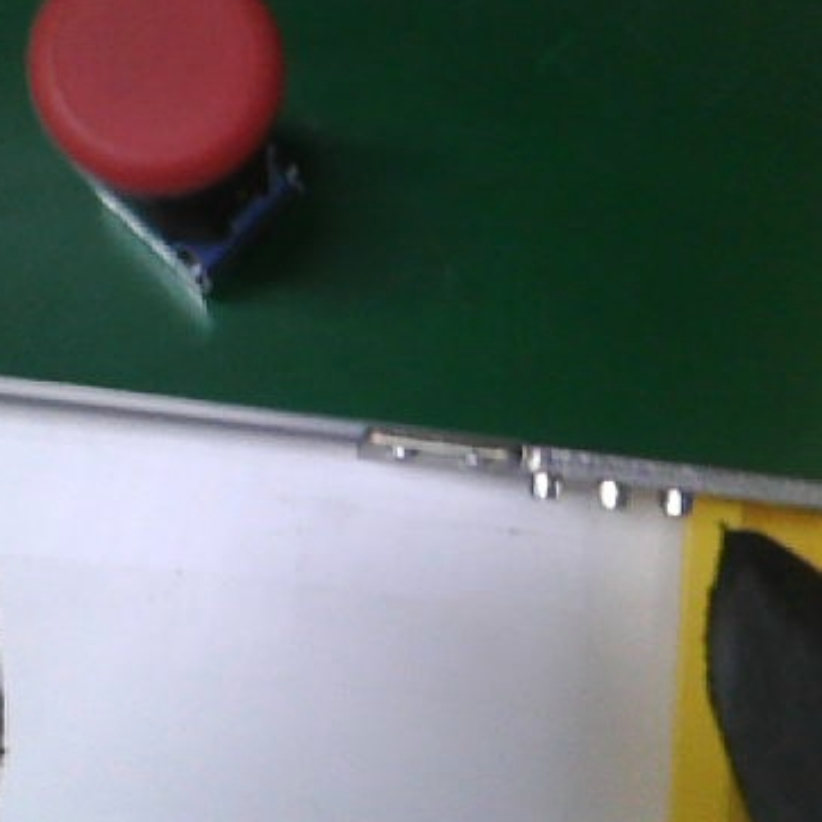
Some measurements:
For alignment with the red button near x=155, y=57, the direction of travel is left.
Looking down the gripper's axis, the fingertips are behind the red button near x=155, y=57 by 7.1 cm.
